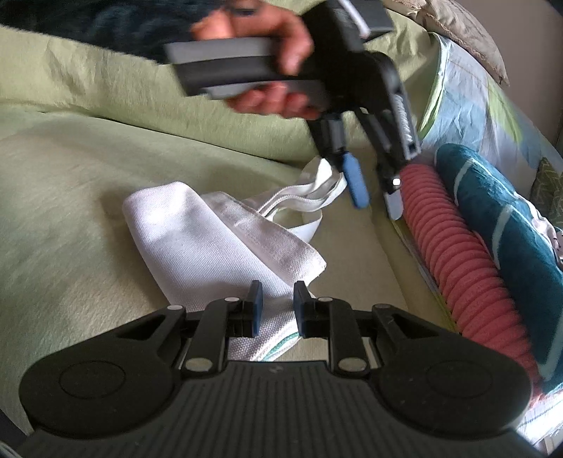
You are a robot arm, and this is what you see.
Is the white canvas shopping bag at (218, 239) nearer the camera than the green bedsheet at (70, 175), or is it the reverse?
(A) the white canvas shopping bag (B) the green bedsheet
A

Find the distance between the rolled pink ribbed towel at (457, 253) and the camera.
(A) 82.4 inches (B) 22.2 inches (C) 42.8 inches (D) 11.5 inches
D

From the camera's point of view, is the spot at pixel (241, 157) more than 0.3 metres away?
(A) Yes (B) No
A

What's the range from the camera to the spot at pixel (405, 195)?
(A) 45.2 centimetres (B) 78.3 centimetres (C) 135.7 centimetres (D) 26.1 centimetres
A

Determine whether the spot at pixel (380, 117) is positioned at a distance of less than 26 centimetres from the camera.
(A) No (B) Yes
B

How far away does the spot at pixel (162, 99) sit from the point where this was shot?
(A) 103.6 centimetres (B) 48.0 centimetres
B

